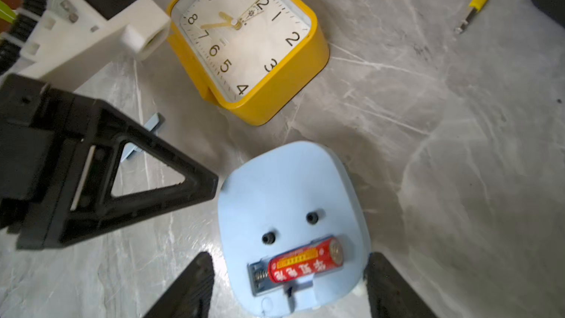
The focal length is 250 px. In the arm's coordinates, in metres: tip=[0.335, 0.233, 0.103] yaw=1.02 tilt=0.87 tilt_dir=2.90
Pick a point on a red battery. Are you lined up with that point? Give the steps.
Red battery: at (305, 263)
Going straight down, the gripper lands at: (316, 254)
Error right in the image ≈ -0.005 m
Error up in the image ≈ -0.005 m
Image right, in the arm's axes = (cos(yaw), sin(yaw)) = (cos(1.02), sin(1.02)) = (0.523, 0.852)
Image up, in the arm's axes = (-sin(yaw), cos(yaw)) = (-0.852, 0.523)
Move = error right * image right + error up * image up = -0.005 * (0.523, 0.852) + (-0.005) * (-0.852, 0.523) = (0.002, -0.007) m
Target = tip + move = (0.335, 0.233) + (0.002, -0.007) = (0.337, 0.226) m
Length of the move = sqrt(0.002^2 + (-0.007)^2) = 0.007 m
Lined up (within 0.02 m)? 0.007 < 0.02, so yes
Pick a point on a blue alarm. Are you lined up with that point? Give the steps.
Blue alarm: at (280, 187)
Going straight down, the gripper lands at: (316, 254)
Error right in the image ≈ -0.025 m
Error up in the image ≈ 0.034 m
Image right, in the arm's axes = (cos(yaw), sin(yaw)) = (cos(1.02), sin(1.02)) = (0.523, 0.852)
Image up, in the arm's axes = (-sin(yaw), cos(yaw)) = (-0.852, 0.523)
Move = error right * image right + error up * image up = -0.025 * (0.523, 0.852) + 0.034 * (-0.852, 0.523) = (-0.042, -0.004) m
Target = tip + move = (0.335, 0.233) + (-0.042, -0.004) = (0.293, 0.229) m
Length of the move = sqrt((-0.042)^2 + (-0.004)^2) = 0.042 m
Lined up (within 0.02 m)? 0.042 >= 0.02, so no
